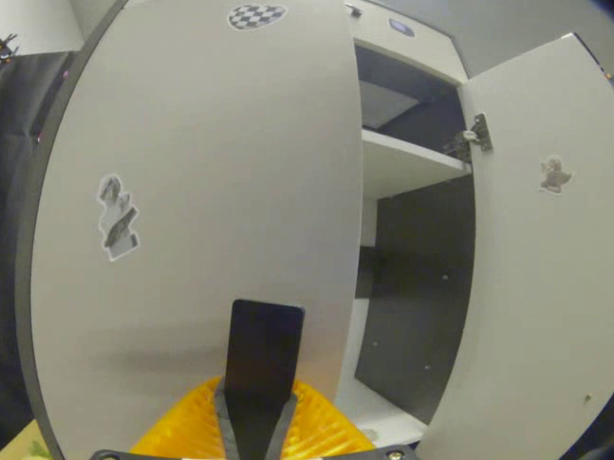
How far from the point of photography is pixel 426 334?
17.27 inches

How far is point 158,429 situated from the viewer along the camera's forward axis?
0.078 meters

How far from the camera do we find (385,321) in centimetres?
54.5

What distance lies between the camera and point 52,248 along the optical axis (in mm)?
151

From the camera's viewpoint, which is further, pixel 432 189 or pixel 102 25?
pixel 432 189

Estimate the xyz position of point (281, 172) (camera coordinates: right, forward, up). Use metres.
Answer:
(-0.016, 0.193, 0.043)

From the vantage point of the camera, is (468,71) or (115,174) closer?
(115,174)

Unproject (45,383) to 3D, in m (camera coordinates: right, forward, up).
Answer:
(-0.189, 0.134, -0.135)

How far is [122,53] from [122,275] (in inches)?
8.13

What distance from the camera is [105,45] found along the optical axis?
0.171m

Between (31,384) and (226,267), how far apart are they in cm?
19.7

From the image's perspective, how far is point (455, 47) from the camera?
0.333m

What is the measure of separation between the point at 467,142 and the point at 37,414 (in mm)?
606

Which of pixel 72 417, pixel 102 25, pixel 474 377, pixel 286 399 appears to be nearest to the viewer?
pixel 286 399

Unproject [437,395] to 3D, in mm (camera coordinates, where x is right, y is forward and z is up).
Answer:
(217, 372, -282)

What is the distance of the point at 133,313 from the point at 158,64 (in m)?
0.217

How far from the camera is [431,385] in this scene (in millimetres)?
391

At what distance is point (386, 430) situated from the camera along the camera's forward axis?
15.52 inches

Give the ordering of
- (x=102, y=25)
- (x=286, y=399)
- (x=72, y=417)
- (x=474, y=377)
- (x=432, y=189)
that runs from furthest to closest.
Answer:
(x=432, y=189), (x=474, y=377), (x=102, y=25), (x=72, y=417), (x=286, y=399)

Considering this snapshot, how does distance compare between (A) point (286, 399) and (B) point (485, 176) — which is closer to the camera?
(A) point (286, 399)

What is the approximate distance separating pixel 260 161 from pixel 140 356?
17.1cm

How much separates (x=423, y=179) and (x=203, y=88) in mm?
355

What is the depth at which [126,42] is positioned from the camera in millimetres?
178
